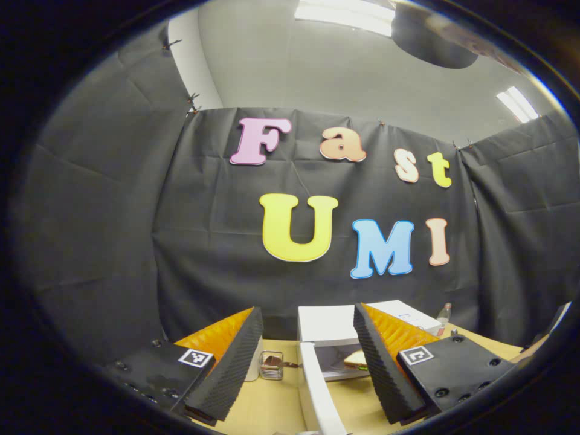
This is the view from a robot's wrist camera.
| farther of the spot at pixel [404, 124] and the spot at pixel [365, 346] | The spot at pixel [404, 124]. |
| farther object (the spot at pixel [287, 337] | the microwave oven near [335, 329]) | The spot at pixel [287, 337]. |
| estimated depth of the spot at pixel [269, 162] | 0.914 metres. |
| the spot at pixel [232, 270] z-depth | 0.747 metres. |
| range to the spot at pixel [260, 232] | 0.807 metres. |
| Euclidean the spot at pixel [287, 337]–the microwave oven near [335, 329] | 0.389 metres. |
